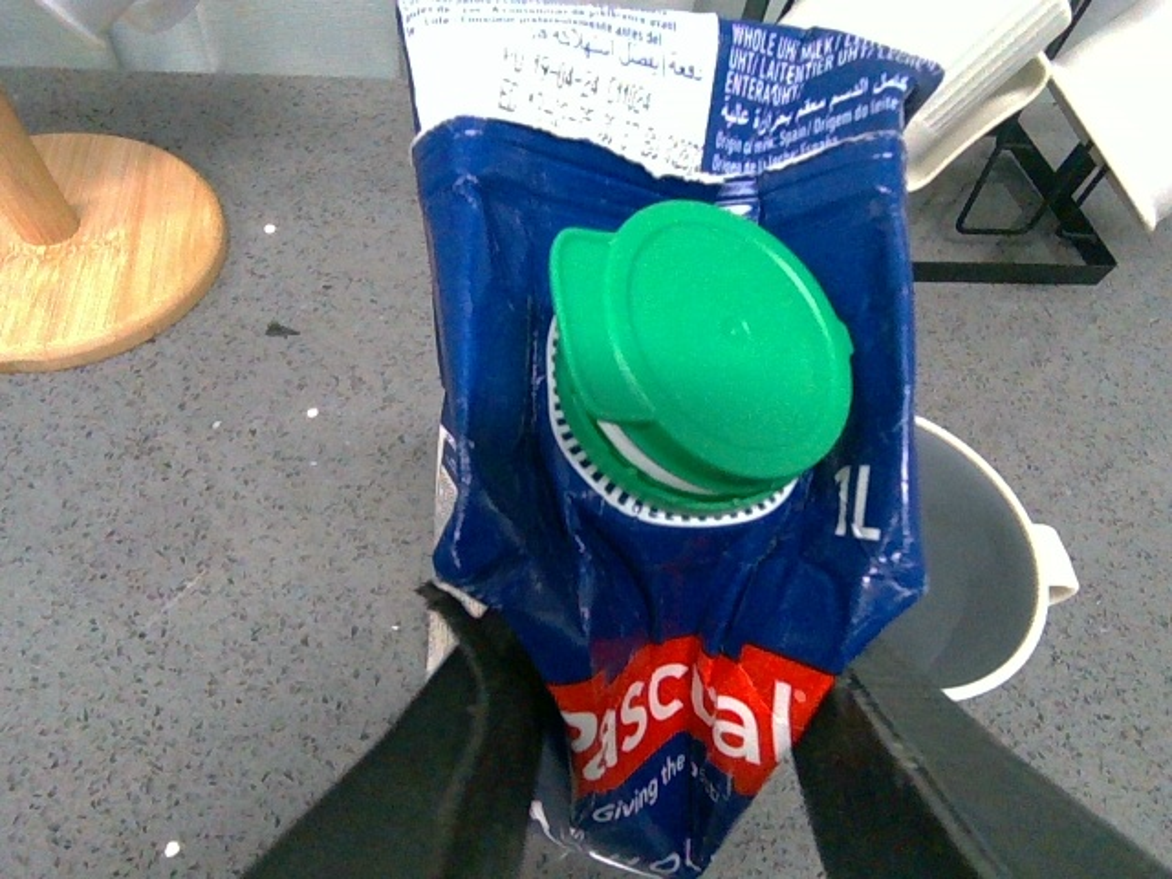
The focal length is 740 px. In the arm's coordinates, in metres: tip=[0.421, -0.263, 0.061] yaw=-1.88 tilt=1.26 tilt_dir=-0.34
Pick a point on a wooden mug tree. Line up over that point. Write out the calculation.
Wooden mug tree: at (112, 227)
Going straight down, the gripper lands at: (658, 584)
Offset right in the image: about -0.199 m
Offset up in the image: about 0.220 m
Image right, in the arm's axes = (cos(yaw), sin(yaw)) = (cos(-1.88), sin(-1.88)) = (-0.304, -0.953)
Image up, in the arm's axes = (-sin(yaw), cos(yaw)) = (0.953, -0.304)
Move = offset right * image right + offset up * image up = -0.199 * (-0.304, -0.953) + 0.220 * (0.953, -0.304) = (0.270, 0.123) m
Goal = tip + move = (0.421, -0.263) + (0.270, 0.123) = (0.691, -0.140) m
Length of the move = sqrt(0.270^2 + 0.123^2) = 0.297 m
Already lined up (within 0.02 m)? 0.297 >= 0.02, so no
